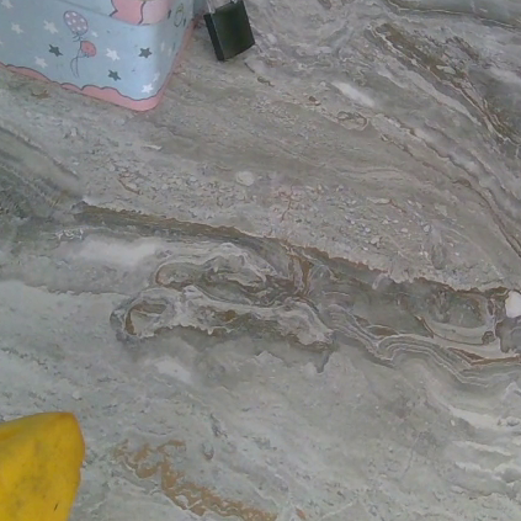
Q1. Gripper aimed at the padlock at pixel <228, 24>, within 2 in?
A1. No

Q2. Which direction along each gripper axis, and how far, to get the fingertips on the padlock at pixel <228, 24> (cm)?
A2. Using the gripper's own axes, the move from the fingertips to the padlock at pixel <228, 24> is 6.0 cm to the left, 7.3 cm up and 27.0 cm forward.

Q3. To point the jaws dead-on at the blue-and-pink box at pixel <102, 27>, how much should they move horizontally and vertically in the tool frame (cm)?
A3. Aligning the claw with the blue-and-pink box at pixel <102, 27> in the gripper frame takes 10.6 cm to the left and 7.1 cm up.

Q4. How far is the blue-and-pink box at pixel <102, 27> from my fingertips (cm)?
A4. Measured at the fingertips, my distance to the blue-and-pink box at pixel <102, 27> is 22.6 cm.

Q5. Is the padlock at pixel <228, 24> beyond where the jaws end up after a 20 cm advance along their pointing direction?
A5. Yes

